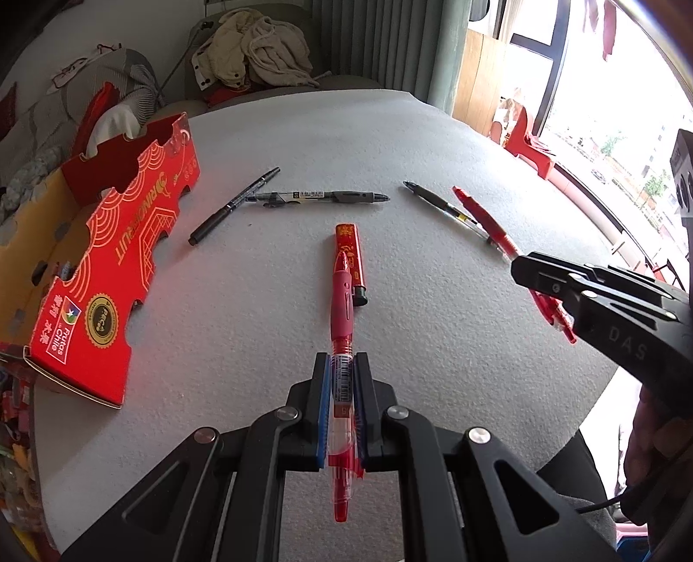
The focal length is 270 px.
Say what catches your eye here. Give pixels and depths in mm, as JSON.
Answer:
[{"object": "pink grip", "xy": [343, 298], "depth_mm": 137}]

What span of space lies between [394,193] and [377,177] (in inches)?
1.37

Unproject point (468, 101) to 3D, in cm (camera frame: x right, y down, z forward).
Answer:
(87.6, -129.9, 145.3)

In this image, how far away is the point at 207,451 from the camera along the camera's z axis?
0.181 feet

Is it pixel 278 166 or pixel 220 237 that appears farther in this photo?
pixel 278 166

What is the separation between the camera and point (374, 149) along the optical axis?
33.7 cm

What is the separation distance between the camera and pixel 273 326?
0.554 ft

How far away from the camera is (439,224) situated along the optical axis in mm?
245

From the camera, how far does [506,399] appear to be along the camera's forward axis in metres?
0.143

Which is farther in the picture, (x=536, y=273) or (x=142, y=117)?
(x=142, y=117)

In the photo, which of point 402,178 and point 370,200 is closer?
point 370,200

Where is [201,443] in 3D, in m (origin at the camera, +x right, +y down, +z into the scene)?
(-0.042, 0.046, 0.058)

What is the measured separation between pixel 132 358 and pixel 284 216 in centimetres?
17.8

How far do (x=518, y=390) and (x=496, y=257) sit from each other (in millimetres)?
127

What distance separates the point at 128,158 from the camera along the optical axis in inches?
9.00

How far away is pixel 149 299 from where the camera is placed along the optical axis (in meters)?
0.172

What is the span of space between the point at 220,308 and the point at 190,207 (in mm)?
145

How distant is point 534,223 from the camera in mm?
273
